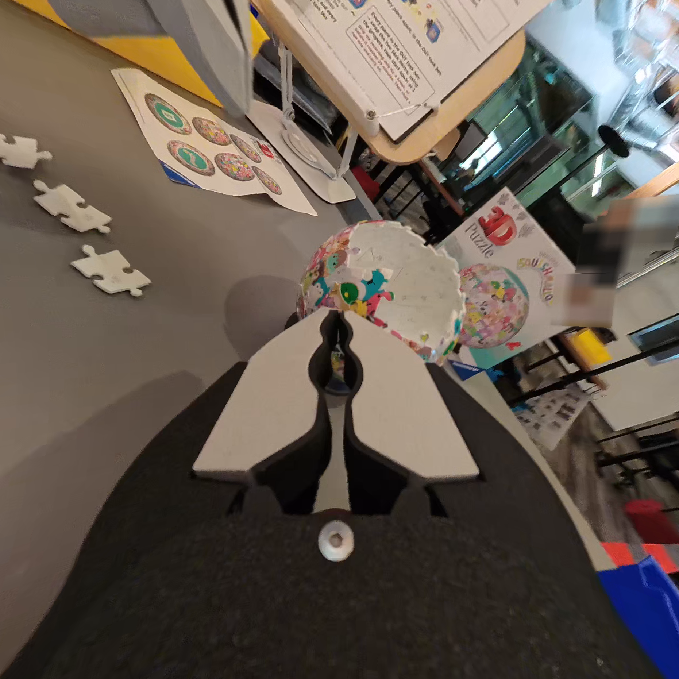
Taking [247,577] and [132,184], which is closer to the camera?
[247,577]

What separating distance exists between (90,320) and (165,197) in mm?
139

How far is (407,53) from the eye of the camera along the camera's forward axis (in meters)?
0.370

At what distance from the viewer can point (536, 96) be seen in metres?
4.670

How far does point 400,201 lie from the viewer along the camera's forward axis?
154.27 inches

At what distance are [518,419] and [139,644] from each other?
2.477m

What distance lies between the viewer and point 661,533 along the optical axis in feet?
9.301

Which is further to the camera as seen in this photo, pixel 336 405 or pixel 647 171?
pixel 647 171

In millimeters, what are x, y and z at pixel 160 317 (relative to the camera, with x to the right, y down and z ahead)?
(-113, -14, 185)

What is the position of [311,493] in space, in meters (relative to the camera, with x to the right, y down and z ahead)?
(-0.018, 0.097, 0.186)

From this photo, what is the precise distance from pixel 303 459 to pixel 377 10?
1.742ft

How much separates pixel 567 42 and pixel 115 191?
5904 mm

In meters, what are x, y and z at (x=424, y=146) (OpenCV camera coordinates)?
(0.114, -0.258, 0.390)

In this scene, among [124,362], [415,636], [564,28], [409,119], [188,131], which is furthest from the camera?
[564,28]

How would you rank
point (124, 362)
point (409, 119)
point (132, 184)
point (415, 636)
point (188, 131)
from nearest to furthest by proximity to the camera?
point (415, 636), point (124, 362), point (132, 184), point (188, 131), point (409, 119)

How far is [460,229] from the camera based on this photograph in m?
0.418

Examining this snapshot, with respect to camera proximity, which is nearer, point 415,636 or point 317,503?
point 415,636

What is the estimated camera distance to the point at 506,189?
0.378 meters

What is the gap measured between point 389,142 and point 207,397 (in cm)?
42.6

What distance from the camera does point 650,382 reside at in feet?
15.488

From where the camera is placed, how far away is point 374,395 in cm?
8.3

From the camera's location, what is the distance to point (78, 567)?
4.9 centimetres

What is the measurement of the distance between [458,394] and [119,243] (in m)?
0.225
